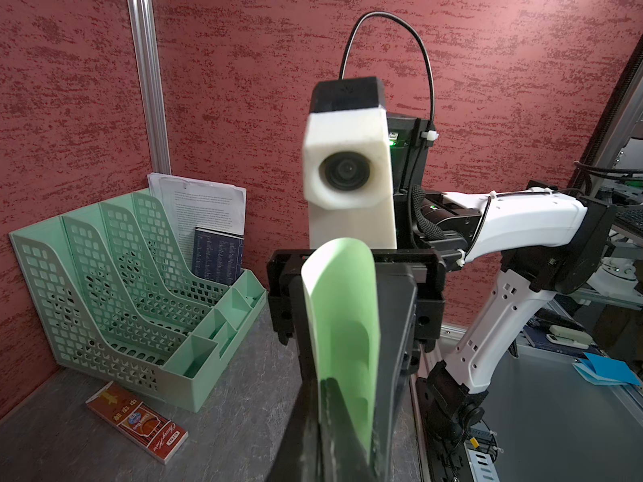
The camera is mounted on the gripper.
1. camera to pixel (187, 107) distance pls
Reply in plain English.
From the lens, pixel (187, 107) is about 67.7 cm away.
2. In this photo, does the red box at (137, 421) lie less than 80 cm from the point the shot was taken from?
yes
3. More than 30 cm between the camera and pixel (350, 64)?
yes
